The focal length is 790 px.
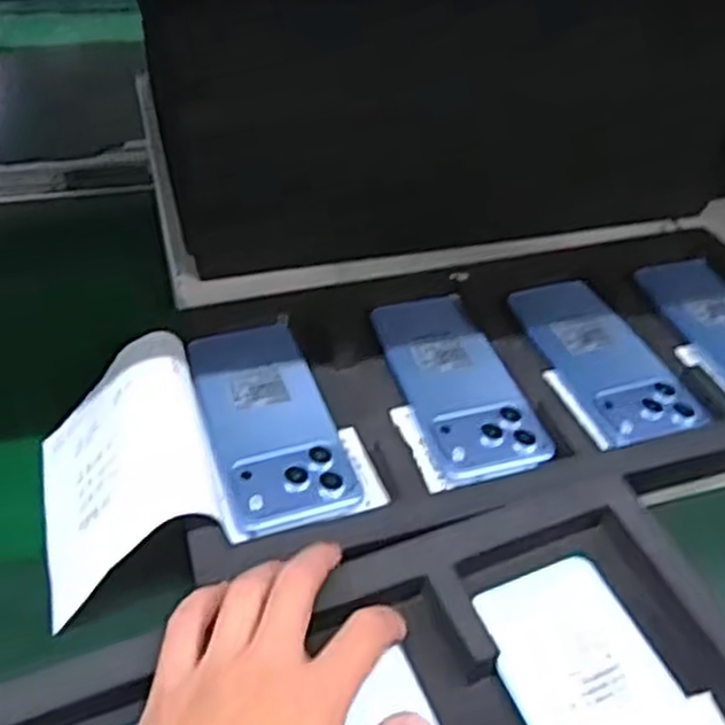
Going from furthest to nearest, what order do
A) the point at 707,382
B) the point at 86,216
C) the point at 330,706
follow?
1. the point at 86,216
2. the point at 707,382
3. the point at 330,706

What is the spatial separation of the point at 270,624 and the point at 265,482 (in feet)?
0.385

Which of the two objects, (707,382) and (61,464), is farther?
(707,382)

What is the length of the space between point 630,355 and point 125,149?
52.9 centimetres

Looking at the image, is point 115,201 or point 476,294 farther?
point 115,201

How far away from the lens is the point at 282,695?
12.82 inches

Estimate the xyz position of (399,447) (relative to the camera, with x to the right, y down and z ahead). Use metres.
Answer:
(0.023, 0.052, 0.501)

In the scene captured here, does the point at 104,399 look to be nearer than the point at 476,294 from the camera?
Yes

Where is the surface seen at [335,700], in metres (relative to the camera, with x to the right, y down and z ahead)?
(-0.011, 0.135, 0.333)

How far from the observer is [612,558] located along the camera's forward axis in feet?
1.444

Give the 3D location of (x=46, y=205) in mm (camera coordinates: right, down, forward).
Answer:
(-301, -150, 742)

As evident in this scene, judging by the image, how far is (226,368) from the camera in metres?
0.520

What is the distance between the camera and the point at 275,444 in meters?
0.475

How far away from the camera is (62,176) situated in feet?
2.479

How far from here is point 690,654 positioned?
1.344 feet

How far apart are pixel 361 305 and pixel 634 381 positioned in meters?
0.197

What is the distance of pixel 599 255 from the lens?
24.87 inches

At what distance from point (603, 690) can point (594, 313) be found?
0.952 feet

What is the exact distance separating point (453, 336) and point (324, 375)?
10.0cm

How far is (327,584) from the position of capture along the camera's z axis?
1.255 feet

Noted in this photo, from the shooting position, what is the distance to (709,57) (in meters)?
0.649

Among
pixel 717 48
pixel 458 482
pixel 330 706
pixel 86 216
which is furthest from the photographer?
pixel 86 216

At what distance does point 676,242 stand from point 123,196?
51.2cm
